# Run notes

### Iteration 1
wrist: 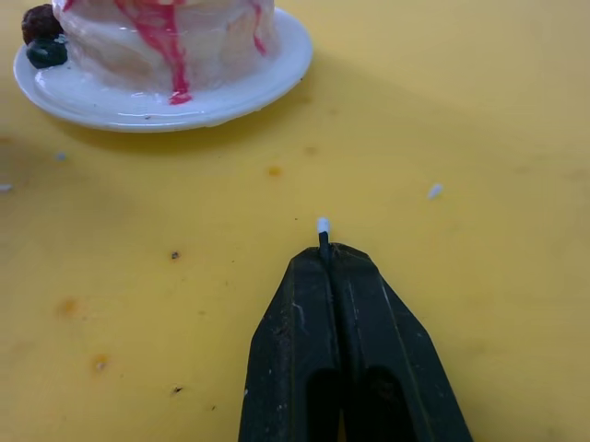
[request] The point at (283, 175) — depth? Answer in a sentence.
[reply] The depth is 0.123 m.
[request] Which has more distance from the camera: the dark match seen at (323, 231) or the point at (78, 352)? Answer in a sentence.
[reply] The dark match seen at (323, 231) is more distant.

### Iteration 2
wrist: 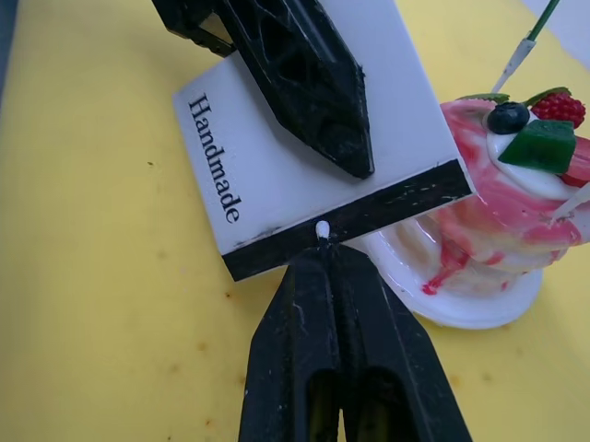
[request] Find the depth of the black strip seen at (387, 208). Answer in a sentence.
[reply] The depth is 0.109 m.
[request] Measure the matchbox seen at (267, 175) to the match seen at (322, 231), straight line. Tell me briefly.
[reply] 0.028 m
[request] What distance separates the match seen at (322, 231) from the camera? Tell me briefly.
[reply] Roughly 0.110 m.
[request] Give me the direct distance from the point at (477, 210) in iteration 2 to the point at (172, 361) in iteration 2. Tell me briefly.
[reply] approx 0.131 m
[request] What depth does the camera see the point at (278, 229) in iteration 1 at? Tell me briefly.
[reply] Roughly 0.107 m from the viewpoint.
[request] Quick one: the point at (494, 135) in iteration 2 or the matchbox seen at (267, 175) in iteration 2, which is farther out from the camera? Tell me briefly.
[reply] The point at (494, 135) in iteration 2, I'd say.
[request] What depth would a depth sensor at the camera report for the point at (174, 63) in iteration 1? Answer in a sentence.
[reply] I'd estimate 0.122 m.
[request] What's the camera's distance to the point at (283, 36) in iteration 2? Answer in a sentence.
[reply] I'd estimate 0.108 m.
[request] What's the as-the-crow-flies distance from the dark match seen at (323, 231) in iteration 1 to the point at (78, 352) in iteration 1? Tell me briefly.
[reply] Looks like 0.069 m.
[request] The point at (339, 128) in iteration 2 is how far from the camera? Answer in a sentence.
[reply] It's about 0.106 m away.
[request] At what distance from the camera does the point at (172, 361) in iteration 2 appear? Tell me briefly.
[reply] About 0.137 m from the camera.
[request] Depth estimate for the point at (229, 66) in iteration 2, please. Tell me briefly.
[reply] Estimated at 0.127 m.
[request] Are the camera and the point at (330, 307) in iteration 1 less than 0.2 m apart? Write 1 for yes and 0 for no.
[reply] 1
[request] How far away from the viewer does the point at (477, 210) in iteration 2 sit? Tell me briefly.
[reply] Looks like 0.138 m.
